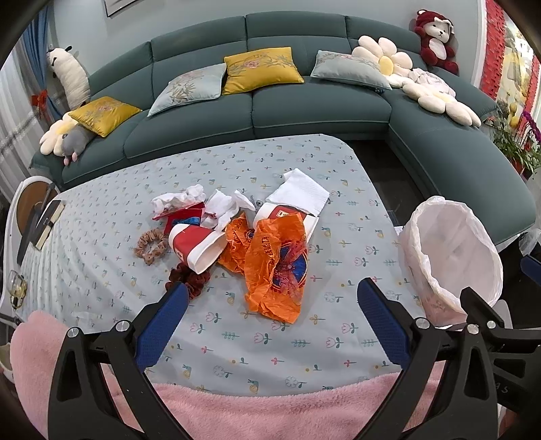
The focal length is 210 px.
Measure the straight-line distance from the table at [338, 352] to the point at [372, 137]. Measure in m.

roughly 1.053 meters

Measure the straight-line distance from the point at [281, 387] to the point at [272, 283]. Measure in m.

roughly 0.149 meters

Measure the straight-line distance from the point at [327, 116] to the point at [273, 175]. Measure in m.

roughly 0.600 meters

